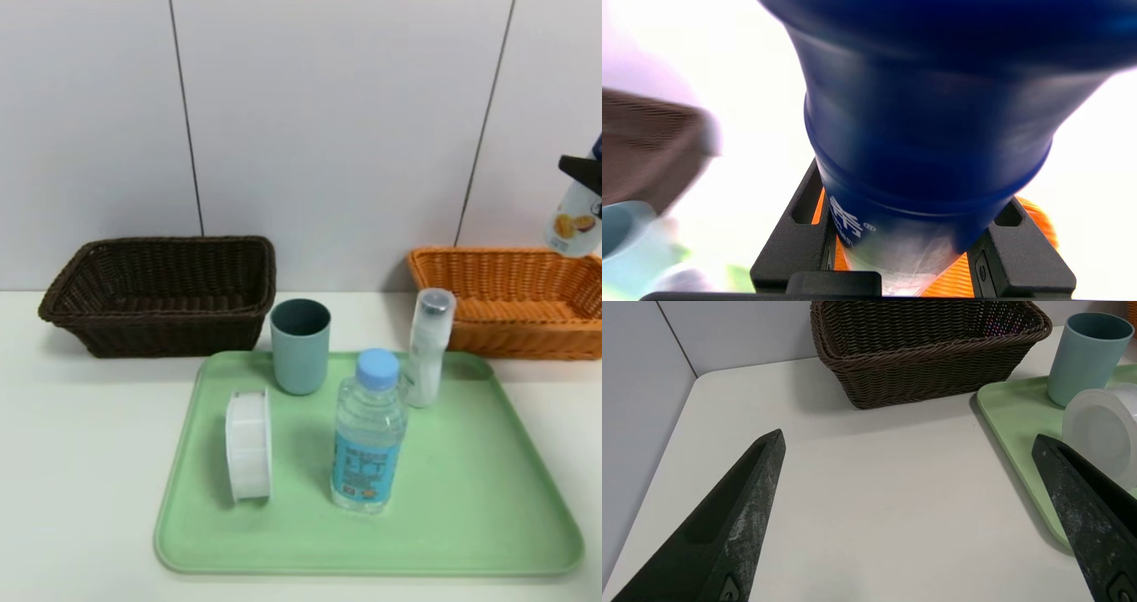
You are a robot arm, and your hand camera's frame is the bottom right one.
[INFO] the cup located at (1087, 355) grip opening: 70 mm.
